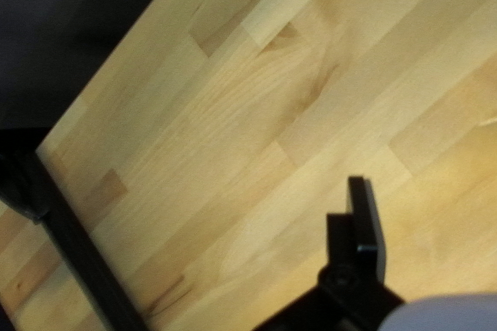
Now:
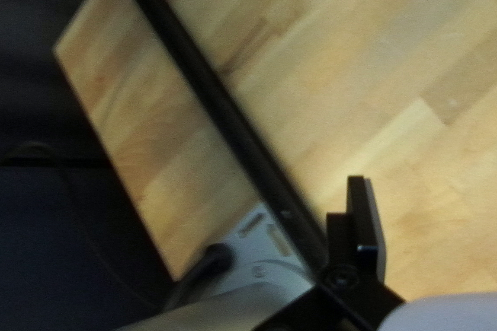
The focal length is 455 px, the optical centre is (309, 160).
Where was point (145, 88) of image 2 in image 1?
[65, 309]
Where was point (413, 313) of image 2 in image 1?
on the gripper
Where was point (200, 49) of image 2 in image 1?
[119, 288]
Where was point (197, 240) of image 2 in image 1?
out of view
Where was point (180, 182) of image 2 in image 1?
out of view
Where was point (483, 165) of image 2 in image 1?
out of view
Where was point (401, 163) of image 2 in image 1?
out of view
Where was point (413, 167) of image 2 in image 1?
out of view
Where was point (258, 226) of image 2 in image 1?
out of view
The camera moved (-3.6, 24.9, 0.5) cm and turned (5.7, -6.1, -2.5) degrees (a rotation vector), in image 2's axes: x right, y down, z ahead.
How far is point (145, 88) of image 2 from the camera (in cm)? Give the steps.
In image 1: (65, 309)
Lens distortion: small
With the camera's turn undone = (65, 309) rotated by (-5.7, 6.1, 2.5) degrees = (110, 342)
Parallax in y = 342 - 88 = 254 px
Pixels from centre = 342 - 160 = 182 px
Depth = (focal length × move down - pixels from centre × move ahead) / parallax = (455 × 24.9 - 182 × 0.5) / 254 = (11329.5 - 91) / 254 = 11238.5 / 254 = 44.2 cm
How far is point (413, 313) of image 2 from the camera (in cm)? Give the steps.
In image 1: it moves with the camera, so can't triangulate
Estimated depth ≈ 7.8 cm
